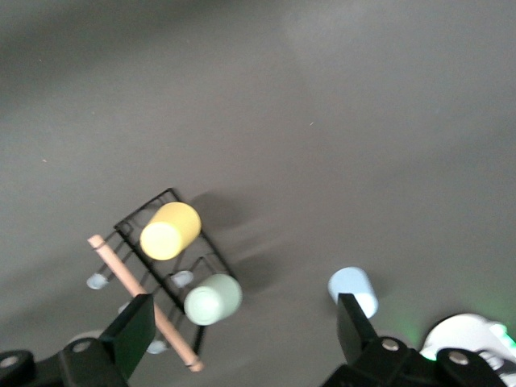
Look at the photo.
Q1. The yellow cup at pixel column 172, row 229 — how wide is it in reality? I need it in cm. No need to be exact.
A1. 7 cm

Q2. Before I pick it up, is the green cup at pixel column 215, row 298 wider than 5 cm?
A2. Yep

Q3. What depth would a depth sensor at the camera report for the yellow cup at pixel column 172, row 229? I need it in cm. No need to be exact.
A3. 44 cm

